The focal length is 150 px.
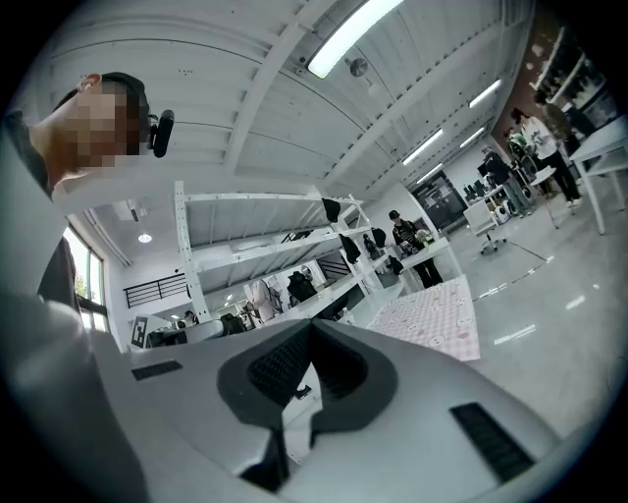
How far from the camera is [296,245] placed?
38.36 inches

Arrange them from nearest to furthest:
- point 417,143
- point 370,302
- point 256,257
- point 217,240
point 256,257
point 217,240
point 370,302
point 417,143

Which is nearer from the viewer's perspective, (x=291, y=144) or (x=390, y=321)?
(x=390, y=321)

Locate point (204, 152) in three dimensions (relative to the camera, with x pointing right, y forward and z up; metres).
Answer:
(-1.272, 1.292, 1.116)

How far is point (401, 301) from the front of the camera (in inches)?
42.87

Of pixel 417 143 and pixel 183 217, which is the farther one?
pixel 417 143

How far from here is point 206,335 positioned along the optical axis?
0.17m

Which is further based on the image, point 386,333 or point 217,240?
point 217,240

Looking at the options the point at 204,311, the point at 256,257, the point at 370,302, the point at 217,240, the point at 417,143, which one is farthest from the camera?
the point at 417,143

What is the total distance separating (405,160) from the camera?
8.899ft

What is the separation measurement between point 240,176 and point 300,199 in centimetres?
107.9

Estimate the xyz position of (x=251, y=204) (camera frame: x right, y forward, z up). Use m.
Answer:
(-0.472, 1.030, 0.333)

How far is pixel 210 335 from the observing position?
0.17 metres

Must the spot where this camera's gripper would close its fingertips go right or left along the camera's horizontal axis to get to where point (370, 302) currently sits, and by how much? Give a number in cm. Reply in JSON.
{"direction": "right", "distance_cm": 67.2}

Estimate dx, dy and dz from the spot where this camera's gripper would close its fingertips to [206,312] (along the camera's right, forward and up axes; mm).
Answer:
(-435, 392, -205)

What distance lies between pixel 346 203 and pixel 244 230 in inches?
49.85

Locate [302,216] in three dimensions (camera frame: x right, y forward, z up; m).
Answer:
(-0.138, 1.638, 0.371)

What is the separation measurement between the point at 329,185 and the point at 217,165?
210.1 cm

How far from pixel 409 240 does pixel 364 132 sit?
2009 mm

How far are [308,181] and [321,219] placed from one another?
1.05m

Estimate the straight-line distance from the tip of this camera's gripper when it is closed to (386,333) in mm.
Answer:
943

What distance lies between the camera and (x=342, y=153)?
7.959ft

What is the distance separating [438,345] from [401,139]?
12.472 feet

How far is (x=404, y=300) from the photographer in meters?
1.07

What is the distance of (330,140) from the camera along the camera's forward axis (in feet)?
6.66

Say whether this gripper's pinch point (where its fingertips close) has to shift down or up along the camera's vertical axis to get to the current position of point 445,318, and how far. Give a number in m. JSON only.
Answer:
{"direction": "down", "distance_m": 0.293}

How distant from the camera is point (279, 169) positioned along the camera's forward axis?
2.14 m
